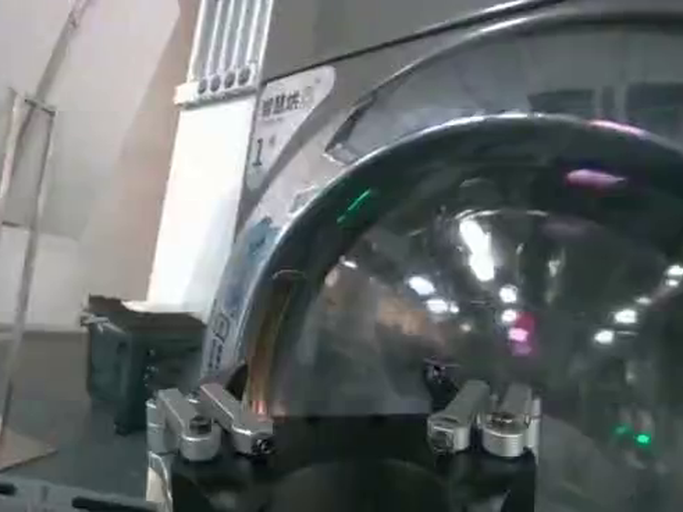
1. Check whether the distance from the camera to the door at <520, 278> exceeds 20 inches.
no
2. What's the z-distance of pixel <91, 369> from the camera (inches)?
approximately 68.8 inches
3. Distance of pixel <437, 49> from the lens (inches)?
approximately 15.1 inches
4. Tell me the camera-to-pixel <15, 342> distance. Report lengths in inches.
approximately 54.6 inches
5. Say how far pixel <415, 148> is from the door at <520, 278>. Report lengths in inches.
approximately 4.9 inches
